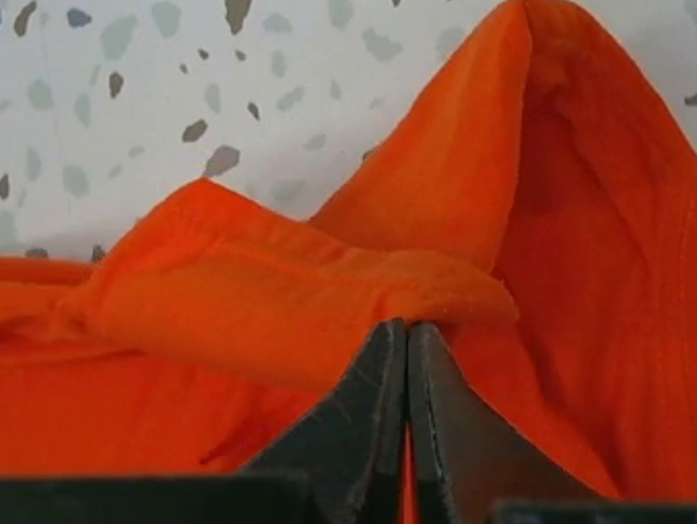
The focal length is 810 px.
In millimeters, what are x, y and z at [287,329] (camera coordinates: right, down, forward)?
(-17, 20, 241)

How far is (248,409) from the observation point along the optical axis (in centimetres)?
32.7

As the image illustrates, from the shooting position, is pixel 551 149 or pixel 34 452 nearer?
pixel 551 149

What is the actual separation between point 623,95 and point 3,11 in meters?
0.319

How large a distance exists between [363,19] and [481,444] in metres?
0.277

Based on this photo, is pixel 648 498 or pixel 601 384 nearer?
pixel 648 498

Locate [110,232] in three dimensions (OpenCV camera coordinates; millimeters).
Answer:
(-110, -14, 388)

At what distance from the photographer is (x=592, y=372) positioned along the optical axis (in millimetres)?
279

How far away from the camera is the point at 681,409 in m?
0.266

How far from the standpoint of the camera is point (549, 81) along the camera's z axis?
0.267 m

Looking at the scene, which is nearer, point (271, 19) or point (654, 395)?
point (654, 395)

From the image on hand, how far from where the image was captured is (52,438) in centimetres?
36.2

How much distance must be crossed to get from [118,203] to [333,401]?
305 millimetres

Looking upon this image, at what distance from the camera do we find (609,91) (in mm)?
270

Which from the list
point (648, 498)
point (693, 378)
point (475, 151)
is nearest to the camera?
point (648, 498)

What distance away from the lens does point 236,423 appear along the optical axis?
1.079ft

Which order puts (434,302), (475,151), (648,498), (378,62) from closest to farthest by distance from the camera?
1. (648,498)
2. (434,302)
3. (475,151)
4. (378,62)

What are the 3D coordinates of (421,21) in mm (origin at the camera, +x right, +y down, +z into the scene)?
(30, -98, 326)

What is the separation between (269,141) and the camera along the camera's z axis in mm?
354

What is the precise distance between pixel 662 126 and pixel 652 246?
42 mm

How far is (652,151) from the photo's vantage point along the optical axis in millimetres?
273

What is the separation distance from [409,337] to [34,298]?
0.833ft

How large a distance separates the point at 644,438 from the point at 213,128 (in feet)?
0.729
